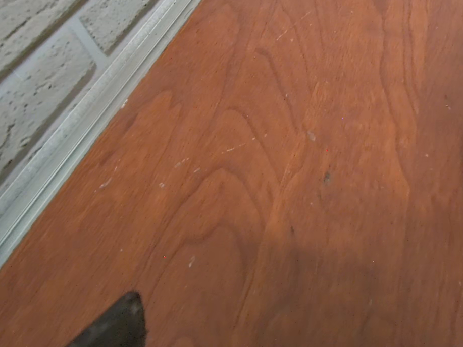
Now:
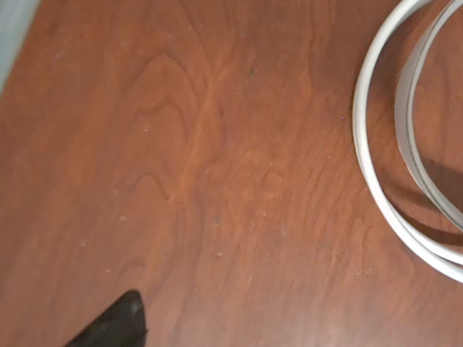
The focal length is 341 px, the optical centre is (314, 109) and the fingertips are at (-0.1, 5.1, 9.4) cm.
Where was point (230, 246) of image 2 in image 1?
out of view
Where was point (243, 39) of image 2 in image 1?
[314, 142]
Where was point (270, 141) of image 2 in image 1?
[363, 265]
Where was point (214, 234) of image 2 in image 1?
out of view
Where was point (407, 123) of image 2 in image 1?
out of view
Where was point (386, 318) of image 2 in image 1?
out of view
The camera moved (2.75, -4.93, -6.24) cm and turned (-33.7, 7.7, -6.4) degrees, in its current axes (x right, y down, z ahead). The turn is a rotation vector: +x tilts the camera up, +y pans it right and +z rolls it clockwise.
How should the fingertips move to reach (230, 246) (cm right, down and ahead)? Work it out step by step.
Match in image 1: out of view, so can't triangulate
Estimated depth ≈ 21.9 cm
Right of the camera ≈ -5.4 cm
Down from the camera ≈ 8.2 cm
Offset = (right, down, depth) − fingertips = (-5.4, 8.2, 21.9) − (-0.1, 5.1, 9.4) = (-5.3, 3.1, 12.5) cm
Between the fingers? no
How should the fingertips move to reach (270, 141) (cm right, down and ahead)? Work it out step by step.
Match in image 1: (363, 265)
Lens distortion: small
Corrected for the turn = (363, 265) rotated by (33.7, -7.7, 6.4) degrees = (308, 56)
Shift in y = 56 − 141 = -85 px
Pixels from centre = 56 − 109 = -53 px
Depth = (focal length × move down − pixels from centre × move ahead) ÷ shift = (341 × (-4.93) − (-53) × (-6.24)) ÷ (-85) = (-1681.13 − 330.72) ÷ (-85) = -2011.85 ÷ (-85) = 23.7 cm
Right of the camera = (x − centre x) × depth ÷ focal length = (270 − 314) × 23.7 ÷ 341 = -3.1 cm
Down from the camera = (y − centre y) × depth ÷ focal length = (141 − 109) × 23.7 ÷ 341 = 2.2 cm
Offset = (right, down, depth) − fingertips = (-3.1, 2.2, 23.7) − (-0.1, 5.1, 9.4) = (-3.0, -2.9, 14.3) cm
Between the fingers? no
